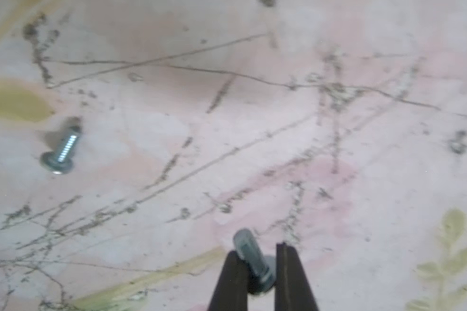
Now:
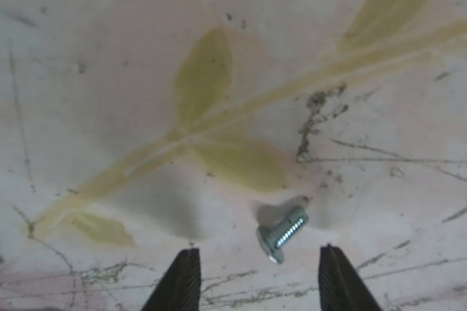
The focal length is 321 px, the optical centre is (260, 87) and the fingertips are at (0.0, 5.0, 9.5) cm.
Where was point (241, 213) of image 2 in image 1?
[34, 144]
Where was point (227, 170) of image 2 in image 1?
out of view
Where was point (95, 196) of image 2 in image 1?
out of view
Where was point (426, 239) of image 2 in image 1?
[204, 132]
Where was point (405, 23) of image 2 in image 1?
out of view
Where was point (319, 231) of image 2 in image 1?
[108, 146]
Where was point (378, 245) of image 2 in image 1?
[167, 147]
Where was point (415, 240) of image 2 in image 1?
[196, 136]
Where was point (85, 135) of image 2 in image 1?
out of view
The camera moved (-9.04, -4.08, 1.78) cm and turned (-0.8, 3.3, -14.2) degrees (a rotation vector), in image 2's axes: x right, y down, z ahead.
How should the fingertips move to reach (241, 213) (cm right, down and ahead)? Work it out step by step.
In image 1: (34, 144)
Lens distortion: small
With the camera's turn undone = (34, 144) rotated by (0.8, -3.3, 14.2) degrees = (-1, 80)
Shift in x = -1 - 241 = -242 px
Pixels from centre = -1 - 260 = -261 px
Depth = (focal length · move right - pixels from centre · move ahead) / shift = (321 · (-9.04) - (-261) · 1.78) / (-242) = (-2901.84 - (-464.58)) / (-242) = -2437.26 / (-242) = 10.1 cm
Right of the camera ≈ -0.6 cm
Down from the camera ≈ 3.7 cm
Offset = (right, down, depth) - fingertips = (-0.6, 3.7, 10.1) - (0.0, 5.0, 9.5) = (-0.6, -1.3, 0.6) cm
Between the fingers? maybe
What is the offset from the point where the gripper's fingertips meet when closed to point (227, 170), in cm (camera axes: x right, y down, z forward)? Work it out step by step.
In image 1: out of view, so can't triangulate
Depth ≈ 9.2 cm
Right of the camera ≈ -0.9 cm
Down from the camera ≈ 2.2 cm
Offset = (right, down, depth) - fingertips = (-0.9, 2.2, 9.2) - (0.0, 5.0, 9.5) = (-0.9, -2.8, -0.3) cm
Between the fingers? no
